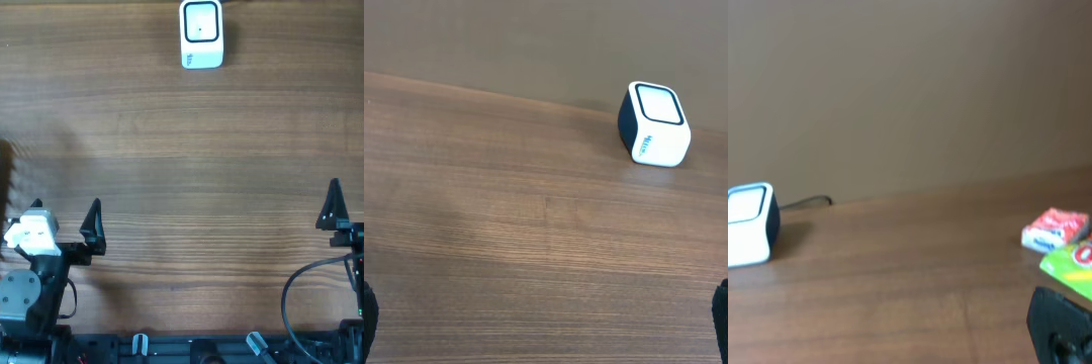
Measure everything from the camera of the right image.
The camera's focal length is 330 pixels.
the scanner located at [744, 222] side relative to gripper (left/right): left
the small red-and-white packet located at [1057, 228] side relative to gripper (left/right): right
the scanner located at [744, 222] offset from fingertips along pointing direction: 35.2cm
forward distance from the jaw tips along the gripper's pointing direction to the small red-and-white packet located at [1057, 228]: 28.0cm
